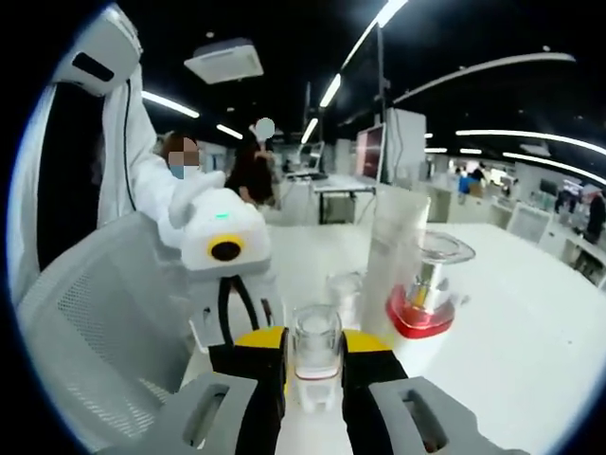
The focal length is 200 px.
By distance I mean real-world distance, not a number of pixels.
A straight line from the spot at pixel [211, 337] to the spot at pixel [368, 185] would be 74.1 centimeters long.
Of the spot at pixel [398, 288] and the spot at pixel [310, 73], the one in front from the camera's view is the spot at pixel [398, 288].
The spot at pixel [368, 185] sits 75.0 centimeters from the camera.
